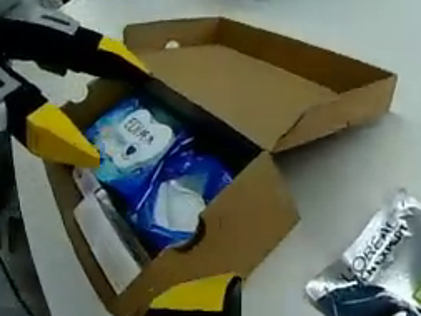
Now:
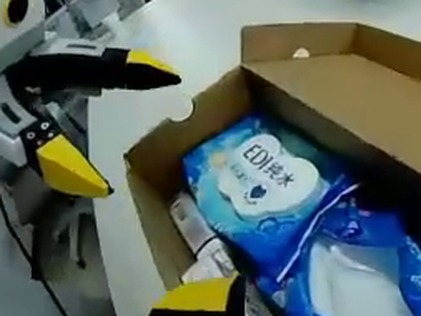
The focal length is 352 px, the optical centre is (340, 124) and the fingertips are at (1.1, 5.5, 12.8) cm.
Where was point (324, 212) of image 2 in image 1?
[167, 157]
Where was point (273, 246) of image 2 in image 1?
[136, 186]
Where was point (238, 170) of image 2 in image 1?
[119, 137]
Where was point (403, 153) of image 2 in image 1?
[214, 108]
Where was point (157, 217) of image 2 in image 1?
[63, 180]
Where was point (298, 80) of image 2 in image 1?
[162, 65]
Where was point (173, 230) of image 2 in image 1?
[73, 187]
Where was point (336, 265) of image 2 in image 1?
[173, 192]
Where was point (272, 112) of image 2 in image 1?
[147, 92]
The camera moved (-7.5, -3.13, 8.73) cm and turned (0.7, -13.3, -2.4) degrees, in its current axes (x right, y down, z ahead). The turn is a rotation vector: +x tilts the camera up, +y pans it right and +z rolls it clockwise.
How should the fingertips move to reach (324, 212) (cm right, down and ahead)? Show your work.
In image 1: (167, 157)
Lens distortion: too large to triangulate
Depth ≈ 23.5 cm
Right of the camera = (x - centre x) · depth / focal length = (324 - 340) · 23.5 / 352 = -1.1 cm
Down from the camera = (y - centre y) · depth / focal length = (212 - 124) · 23.5 / 352 = 5.9 cm
Offset = (right, down, depth) - fingertips = (-1.1, 5.9, 23.5) - (1.1, 5.5, 12.8) = (-2.2, 0.4, 10.7) cm
Is that point where the fingertips would close? no
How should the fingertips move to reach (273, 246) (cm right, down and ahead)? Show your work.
In image 1: (136, 186)
Lens distortion: large, but it mostly cancels out here
Without the rotation = (136, 186) rotated by (-0.7, 13.3, 2.4) degrees = (231, 178)
Parallax in y = 178 - 246 = -68 px
Pixels from centre = 178 - 124 = 54 px
Depth = (focal length · move down - pixels from centre · move ahead) / parallax = (352 · (-3.13) - 54 · 8.73) / (-68) = (-1101.76 - 471.42) / (-68) = -1573.18 / (-68) = 23.1 cm
Right of the camera ≈ -4.7 cm
Down from the camera ≈ 8.5 cm
Offset = (right, down, depth) - fingertips = (-4.7, 8.5, 23.1) - (1.1, 5.5, 12.8) = (-5.8, 3.0, 10.3) cm
Is that point where the fingertips would close? no
